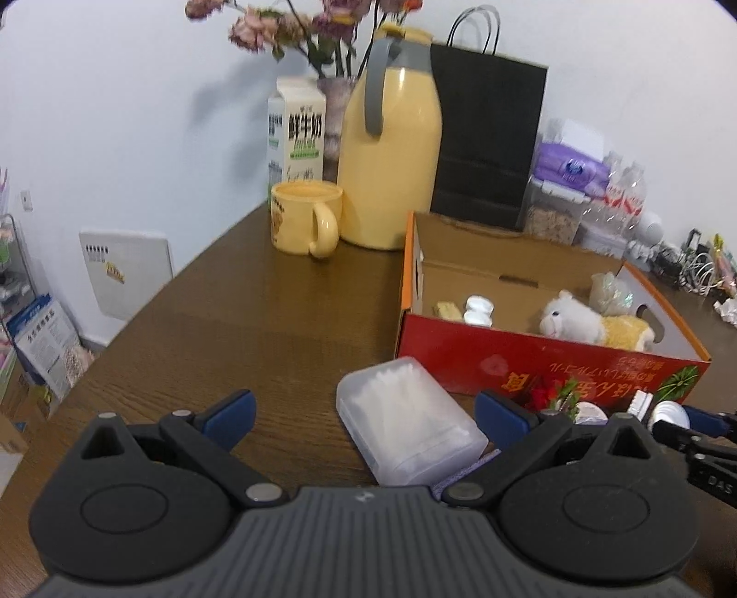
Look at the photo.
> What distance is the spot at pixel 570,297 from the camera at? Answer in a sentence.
In camera coordinates, the spot at pixel 570,297 has a depth of 32.4 cm.
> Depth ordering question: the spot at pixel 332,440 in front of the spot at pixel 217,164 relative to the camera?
Yes
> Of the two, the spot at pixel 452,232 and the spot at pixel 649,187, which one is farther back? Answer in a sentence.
For the spot at pixel 452,232 versus the spot at pixel 649,187, the deeper object is the spot at pixel 649,187.
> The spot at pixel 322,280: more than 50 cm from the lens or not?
No
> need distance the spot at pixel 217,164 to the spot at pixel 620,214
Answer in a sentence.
The distance of the spot at pixel 217,164 from the spot at pixel 620,214 is about 89.9 cm.
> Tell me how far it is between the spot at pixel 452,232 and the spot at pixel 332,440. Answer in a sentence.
The Euclidean distance from the spot at pixel 452,232 to the spot at pixel 332,440 measures 30.0 cm.
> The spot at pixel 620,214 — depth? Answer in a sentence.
The picture puts the spot at pixel 620,214 at a depth of 56.5 cm.
